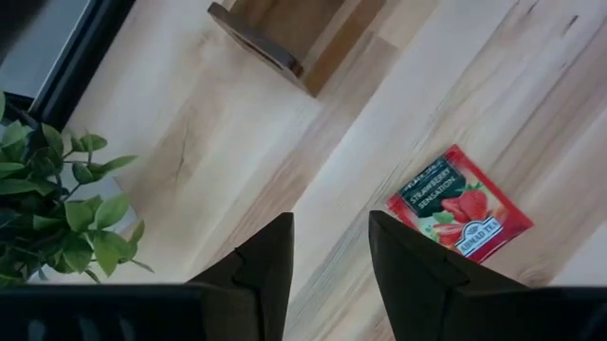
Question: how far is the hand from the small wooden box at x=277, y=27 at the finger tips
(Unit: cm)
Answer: About 18.9 centimeters straight-line.

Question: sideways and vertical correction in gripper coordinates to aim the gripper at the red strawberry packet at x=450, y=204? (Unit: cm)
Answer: Move the gripper 9.3 centimeters right and 4.0 centimeters down.

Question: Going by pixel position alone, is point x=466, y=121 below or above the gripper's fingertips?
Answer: Point x=466, y=121 appears above the gripper's fingertips in the photo.

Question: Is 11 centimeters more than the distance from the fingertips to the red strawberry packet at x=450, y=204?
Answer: nope

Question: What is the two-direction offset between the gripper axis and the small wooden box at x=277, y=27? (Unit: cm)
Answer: The sideways and vertical offset from the gripper's axis to the small wooden box at x=277, y=27 is 3.3 centimeters left and 8.1 centimeters up.

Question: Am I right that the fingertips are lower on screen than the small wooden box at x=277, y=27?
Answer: Yep.

